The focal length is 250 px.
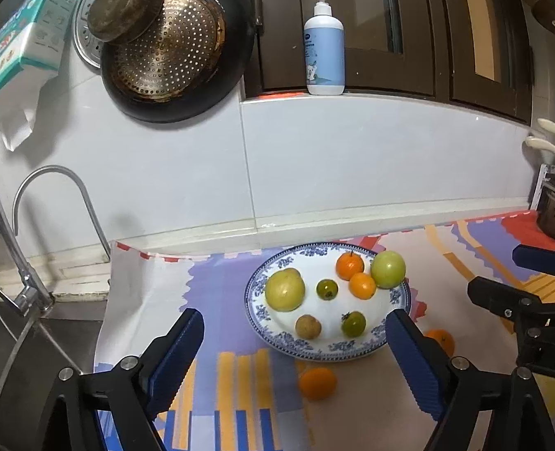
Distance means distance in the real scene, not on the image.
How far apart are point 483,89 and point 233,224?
24.41 inches

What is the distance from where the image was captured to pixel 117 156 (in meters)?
0.337

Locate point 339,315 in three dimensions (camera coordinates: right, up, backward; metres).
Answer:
(0.075, -0.110, -0.288)

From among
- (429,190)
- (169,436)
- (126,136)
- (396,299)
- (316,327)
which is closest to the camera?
(169,436)

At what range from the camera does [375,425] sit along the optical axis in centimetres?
16.2

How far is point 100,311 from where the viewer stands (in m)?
0.348

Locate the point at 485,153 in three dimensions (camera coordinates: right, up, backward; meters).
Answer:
(0.421, 0.159, -0.373)

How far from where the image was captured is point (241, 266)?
393mm

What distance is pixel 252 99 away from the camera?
1.110ft

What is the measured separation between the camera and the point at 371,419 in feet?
0.550

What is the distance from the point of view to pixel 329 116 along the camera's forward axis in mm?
341

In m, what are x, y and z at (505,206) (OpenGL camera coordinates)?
(0.548, 0.059, -0.424)

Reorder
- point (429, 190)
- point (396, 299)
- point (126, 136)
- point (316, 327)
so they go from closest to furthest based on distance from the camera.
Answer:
point (316, 327) → point (396, 299) → point (126, 136) → point (429, 190)

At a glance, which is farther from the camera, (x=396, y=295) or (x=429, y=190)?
(x=429, y=190)

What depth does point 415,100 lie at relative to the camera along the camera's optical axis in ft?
1.120

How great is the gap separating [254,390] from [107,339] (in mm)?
223

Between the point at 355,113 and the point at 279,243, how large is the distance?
0.795 ft

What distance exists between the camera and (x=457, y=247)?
0.380 metres

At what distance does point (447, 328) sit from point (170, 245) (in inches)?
17.16

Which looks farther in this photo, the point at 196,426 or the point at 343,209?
the point at 343,209

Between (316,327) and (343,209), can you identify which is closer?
(316,327)

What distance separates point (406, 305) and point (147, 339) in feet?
1.108

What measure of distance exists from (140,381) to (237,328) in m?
0.241
